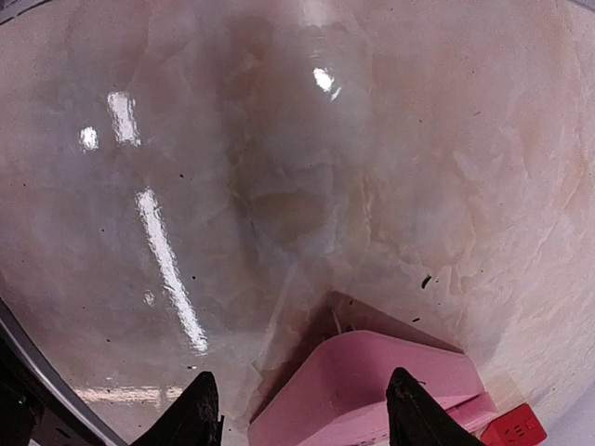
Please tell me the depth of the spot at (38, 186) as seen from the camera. 0.090 metres
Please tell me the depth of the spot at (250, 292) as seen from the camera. 0.128 metres
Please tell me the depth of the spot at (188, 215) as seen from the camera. 0.107 metres
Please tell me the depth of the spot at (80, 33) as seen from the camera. 0.071 metres
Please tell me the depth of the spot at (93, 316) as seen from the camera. 0.122 metres
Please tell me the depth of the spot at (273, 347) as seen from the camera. 0.147 metres
